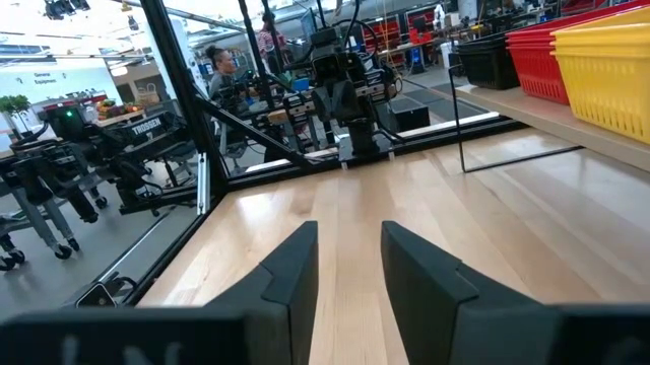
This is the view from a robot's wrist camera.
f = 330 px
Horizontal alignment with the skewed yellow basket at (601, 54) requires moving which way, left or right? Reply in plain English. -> It's right for the skewed yellow basket at (601, 54).
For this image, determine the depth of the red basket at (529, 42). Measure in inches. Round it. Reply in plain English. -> Estimated at 13 inches.
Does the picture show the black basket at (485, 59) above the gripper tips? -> Yes.
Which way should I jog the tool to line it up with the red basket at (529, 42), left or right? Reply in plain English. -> Right!
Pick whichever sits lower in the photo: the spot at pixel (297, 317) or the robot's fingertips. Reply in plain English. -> The spot at pixel (297, 317) is lower in the photo.
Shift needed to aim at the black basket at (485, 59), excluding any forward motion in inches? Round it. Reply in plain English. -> Correction is 8 inches right and 2 inches up.
